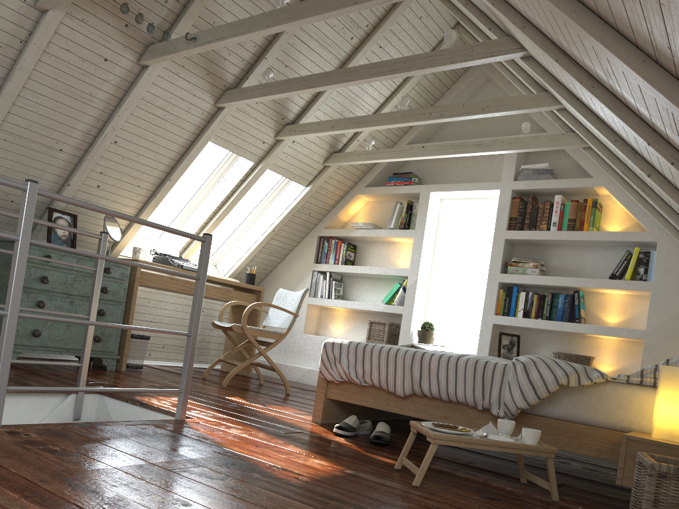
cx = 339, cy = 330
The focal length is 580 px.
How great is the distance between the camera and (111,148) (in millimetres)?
3797

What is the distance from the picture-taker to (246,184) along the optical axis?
4.59m

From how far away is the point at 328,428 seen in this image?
2.92 meters

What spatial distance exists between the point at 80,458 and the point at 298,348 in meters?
3.85

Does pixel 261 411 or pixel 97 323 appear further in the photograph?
pixel 261 411

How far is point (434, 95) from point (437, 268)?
4.69ft

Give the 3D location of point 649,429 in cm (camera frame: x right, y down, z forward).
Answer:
(115, 37, 216)

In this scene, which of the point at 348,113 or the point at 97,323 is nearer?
the point at 97,323

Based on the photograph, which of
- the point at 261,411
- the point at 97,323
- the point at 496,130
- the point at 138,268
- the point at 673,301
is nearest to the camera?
the point at 97,323

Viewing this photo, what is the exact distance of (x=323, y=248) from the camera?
216 inches

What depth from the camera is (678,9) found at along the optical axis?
3.17 feet

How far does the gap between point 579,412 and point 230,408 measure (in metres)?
1.73

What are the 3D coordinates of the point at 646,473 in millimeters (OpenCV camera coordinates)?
(885, 413, 1679)

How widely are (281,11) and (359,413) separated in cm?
209

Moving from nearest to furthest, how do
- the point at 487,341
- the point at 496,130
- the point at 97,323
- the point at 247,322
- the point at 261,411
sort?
1. the point at 97,323
2. the point at 261,411
3. the point at 487,341
4. the point at 496,130
5. the point at 247,322

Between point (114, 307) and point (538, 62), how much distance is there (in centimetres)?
300

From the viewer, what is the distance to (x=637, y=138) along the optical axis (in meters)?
1.89

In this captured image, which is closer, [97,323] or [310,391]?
[97,323]

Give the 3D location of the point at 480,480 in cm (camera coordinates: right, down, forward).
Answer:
(53, 56, 219)

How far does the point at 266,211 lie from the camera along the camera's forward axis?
5257 mm

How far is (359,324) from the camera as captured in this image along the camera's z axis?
538cm

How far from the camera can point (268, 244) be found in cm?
542

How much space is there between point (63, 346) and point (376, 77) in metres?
2.53
